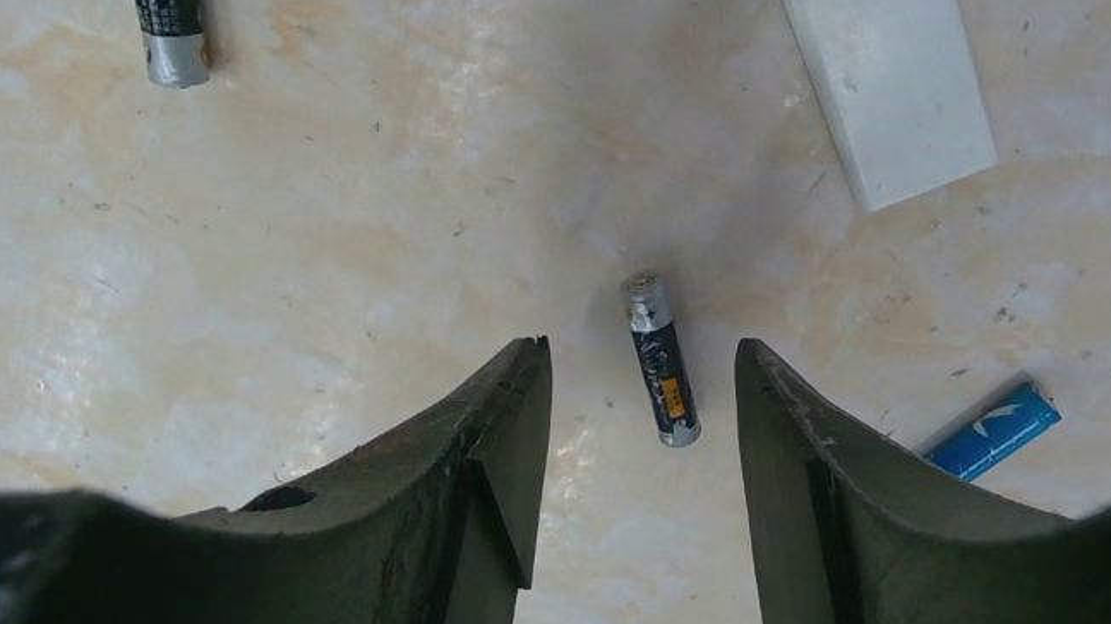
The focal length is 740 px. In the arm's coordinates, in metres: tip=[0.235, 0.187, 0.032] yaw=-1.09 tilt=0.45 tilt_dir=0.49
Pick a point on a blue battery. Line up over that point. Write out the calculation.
Blue battery: pixel (993, 432)
Going straight down, the gripper lands at: (638, 324)
Gap right in the picture ~ 0.083 m
Gap up in the picture ~ -0.030 m
Picture right, in the arm's axes = (cos(yaw), sin(yaw)) = (cos(-1.09), sin(-1.09)) = (0.462, -0.887)
Picture up, in the arm's axes = (-sin(yaw), cos(yaw)) = (0.887, 0.462)
Move = gap right * picture right + gap up * picture up = 0.083 * (0.462, -0.887) + (-0.030) * (0.887, 0.462) = (0.012, -0.087) m
Target = tip + move = (0.235, 0.187) + (0.012, -0.087) = (0.247, 0.100) m
Distance to move = sqrt(0.012**2 + (-0.087)**2) = 0.088 m
Already lined up (within 0.02 m)? 0.088 >= 0.02, so no
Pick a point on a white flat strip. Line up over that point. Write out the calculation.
White flat strip: pixel (864, 4)
Going straight down, the gripper lands at: (638, 324)
Gap right in the picture ~ 0.040 m
Gap up in the picture ~ 0.066 m
Picture right, in the arm's axes = (cos(yaw), sin(yaw)) = (cos(-1.09), sin(-1.09)) = (0.462, -0.887)
Picture up, in the arm's axes = (-sin(yaw), cos(yaw)) = (0.887, 0.462)
Move = gap right * picture right + gap up * picture up = 0.040 * (0.462, -0.887) + 0.066 * (0.887, 0.462) = (0.077, -0.005) m
Target = tip + move = (0.235, 0.187) + (0.077, -0.005) = (0.312, 0.182) m
Distance to move = sqrt(0.077**2 + (-0.005)**2) = 0.077 m
Already lined up (within 0.02 m)? 0.077 >= 0.02, so no
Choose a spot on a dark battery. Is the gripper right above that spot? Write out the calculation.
Dark battery: pixel (662, 360)
Going straight down, the gripper lands at: (638, 324)
Gap right in the picture ~ 0.004 m
Gap up in the picture ~ -0.009 m
Picture right, in the arm's axes = (cos(yaw), sin(yaw)) = (cos(-1.09), sin(-1.09)) = (0.462, -0.887)
Picture up, in the arm's axes = (-sin(yaw), cos(yaw)) = (0.887, 0.462)
Move = gap right * picture right + gap up * picture up = 0.004 * (0.462, -0.887) + (-0.009) * (0.887, 0.462) = (-0.006, -0.008) m
Target = tip + move = (0.235, 0.187) + (-0.006, -0.008) = (0.229, 0.179) m
Distance to move = sqrt((-0.006)**2 + (-0.008)**2) = 0.010 m
Lined up (within 0.02 m)? 0.010 < 0.02, so yes
